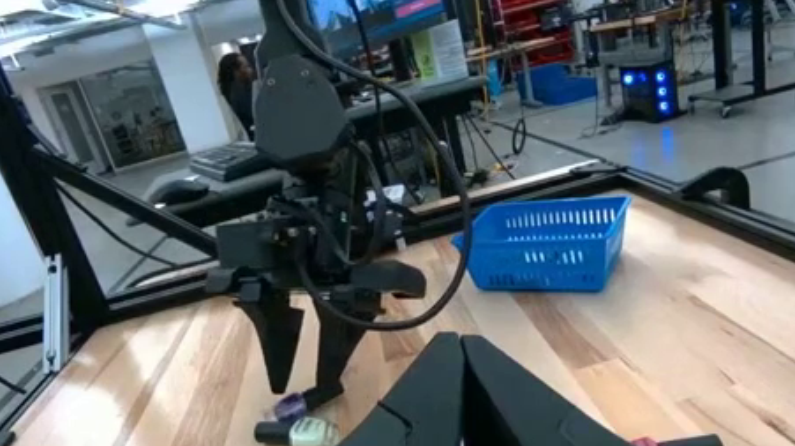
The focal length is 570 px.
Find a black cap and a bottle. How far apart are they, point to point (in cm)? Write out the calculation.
Black cap: pixel (270, 432), depth ≈ 41.3 cm
Bottle: pixel (309, 434), depth ≈ 40.0 cm
Difference in the image plane ≈ 3.1 cm
Depth difference = 41.3 - 40.0 = 1.3 cm
Distance = √(difference in the image plane² + depth difference²) = √(3.1² + 1.3²) = 3.4 cm
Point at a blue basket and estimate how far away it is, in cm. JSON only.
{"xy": [549, 240], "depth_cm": 51.6}
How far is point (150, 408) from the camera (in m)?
0.509
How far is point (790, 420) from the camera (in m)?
0.321
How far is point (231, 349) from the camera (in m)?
0.585
